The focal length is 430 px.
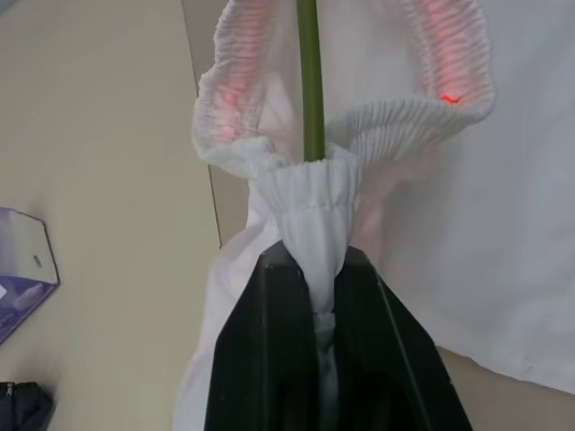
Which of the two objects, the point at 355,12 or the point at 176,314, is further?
the point at 176,314

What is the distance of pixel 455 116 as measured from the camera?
10.3cm

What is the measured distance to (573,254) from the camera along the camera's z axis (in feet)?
0.645

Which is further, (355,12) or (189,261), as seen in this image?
(189,261)

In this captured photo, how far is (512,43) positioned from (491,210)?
94 millimetres

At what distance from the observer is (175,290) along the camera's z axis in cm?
30.5

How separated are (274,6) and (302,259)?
79 millimetres

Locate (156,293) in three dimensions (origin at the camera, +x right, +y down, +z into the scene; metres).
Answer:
(-0.100, 0.060, 0.314)

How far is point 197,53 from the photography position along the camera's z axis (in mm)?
396

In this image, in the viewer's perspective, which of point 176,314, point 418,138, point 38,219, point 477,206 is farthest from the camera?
point 38,219

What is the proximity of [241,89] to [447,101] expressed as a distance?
2.23 inches

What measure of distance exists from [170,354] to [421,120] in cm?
24.6

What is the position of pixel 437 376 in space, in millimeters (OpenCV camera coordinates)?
(22, 24, 62)

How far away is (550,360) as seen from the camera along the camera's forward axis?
0.607 feet

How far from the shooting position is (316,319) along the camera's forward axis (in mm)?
71

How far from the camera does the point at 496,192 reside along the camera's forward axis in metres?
0.217

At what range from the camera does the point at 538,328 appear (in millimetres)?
191

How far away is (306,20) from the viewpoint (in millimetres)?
102

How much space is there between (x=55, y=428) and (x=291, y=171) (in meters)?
0.353

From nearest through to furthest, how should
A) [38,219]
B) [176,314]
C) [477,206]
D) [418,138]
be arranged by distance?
[418,138]
[477,206]
[176,314]
[38,219]

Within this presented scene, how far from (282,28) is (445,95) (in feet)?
0.158

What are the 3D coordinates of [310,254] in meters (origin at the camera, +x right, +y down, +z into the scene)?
(0.004, 0.007, 0.073)
